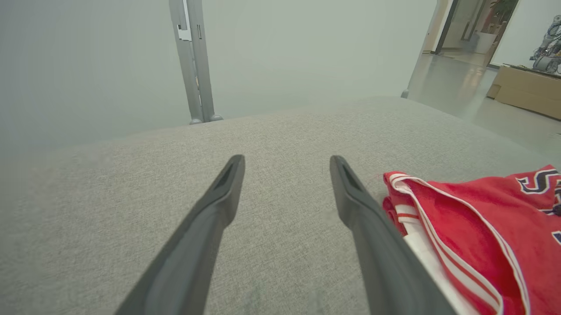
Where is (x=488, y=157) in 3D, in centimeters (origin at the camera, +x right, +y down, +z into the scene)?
(33.8, 1.5, 33.7)

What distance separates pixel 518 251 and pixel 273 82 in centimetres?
69.4

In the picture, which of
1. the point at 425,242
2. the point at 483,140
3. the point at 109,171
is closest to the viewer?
the point at 425,242

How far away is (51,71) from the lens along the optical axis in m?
0.460

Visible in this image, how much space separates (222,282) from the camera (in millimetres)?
161

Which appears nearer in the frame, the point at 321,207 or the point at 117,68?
the point at 321,207

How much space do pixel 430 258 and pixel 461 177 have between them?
171 millimetres

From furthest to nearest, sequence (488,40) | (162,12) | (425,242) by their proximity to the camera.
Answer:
(488,40) → (162,12) → (425,242)

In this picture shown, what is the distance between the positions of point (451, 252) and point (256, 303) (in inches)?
6.39

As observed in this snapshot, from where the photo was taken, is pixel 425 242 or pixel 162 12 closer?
pixel 425 242

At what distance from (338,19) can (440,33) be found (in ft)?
12.352

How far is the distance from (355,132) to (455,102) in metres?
1.813

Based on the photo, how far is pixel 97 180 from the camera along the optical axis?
244 mm

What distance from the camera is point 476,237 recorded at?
0.597 ft

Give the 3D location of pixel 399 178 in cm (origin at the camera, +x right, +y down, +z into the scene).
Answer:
(12.2, 3.1, 22.1)

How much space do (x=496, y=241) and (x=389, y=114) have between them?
12.81 inches

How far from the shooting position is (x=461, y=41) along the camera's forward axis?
11.652 feet

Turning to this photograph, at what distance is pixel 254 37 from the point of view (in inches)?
25.12

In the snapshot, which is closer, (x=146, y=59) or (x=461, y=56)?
(x=146, y=59)

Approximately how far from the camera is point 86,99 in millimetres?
521

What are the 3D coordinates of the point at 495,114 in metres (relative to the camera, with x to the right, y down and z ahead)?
(1.518, -0.241, 1.462)

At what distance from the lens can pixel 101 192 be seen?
228 millimetres

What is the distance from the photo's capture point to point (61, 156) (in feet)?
0.948
